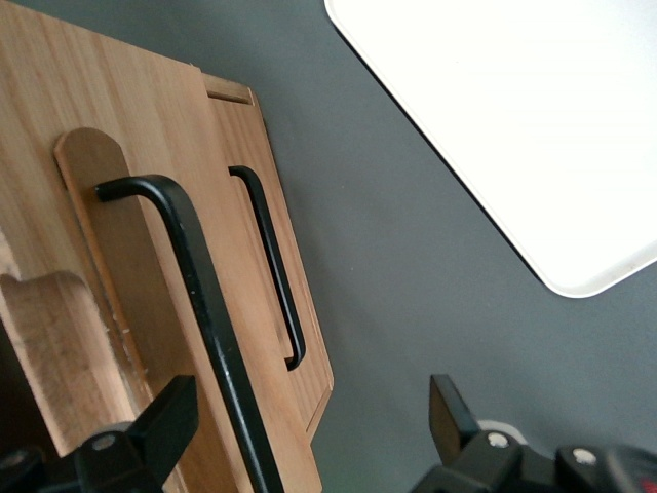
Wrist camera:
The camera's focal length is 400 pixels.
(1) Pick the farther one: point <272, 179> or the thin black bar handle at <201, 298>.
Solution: Point <272, 179>.
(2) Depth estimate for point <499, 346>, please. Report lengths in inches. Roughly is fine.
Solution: 16 inches.
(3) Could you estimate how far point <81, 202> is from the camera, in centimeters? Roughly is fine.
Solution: 15 centimeters.
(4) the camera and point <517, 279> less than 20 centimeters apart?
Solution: Nope.
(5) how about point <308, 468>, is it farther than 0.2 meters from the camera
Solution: Yep.
